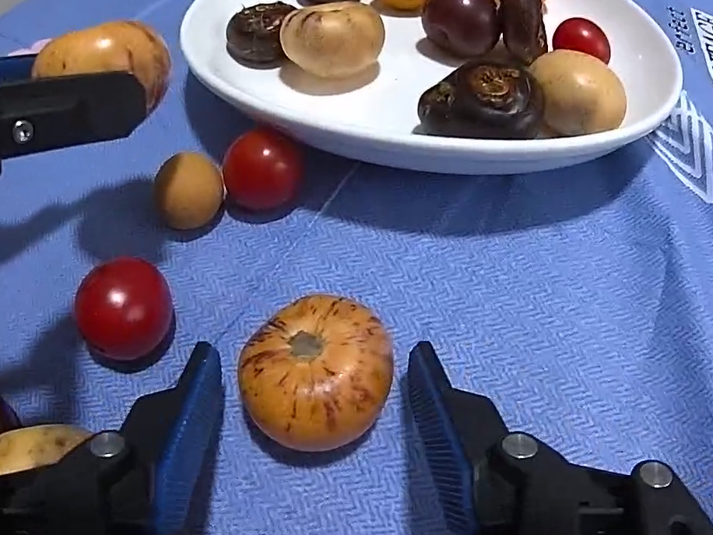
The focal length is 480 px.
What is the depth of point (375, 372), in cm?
11.1
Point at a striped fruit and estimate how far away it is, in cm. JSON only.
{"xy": [315, 373], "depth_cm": 10.7}
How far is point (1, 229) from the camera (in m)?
0.193
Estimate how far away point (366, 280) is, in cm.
15.8
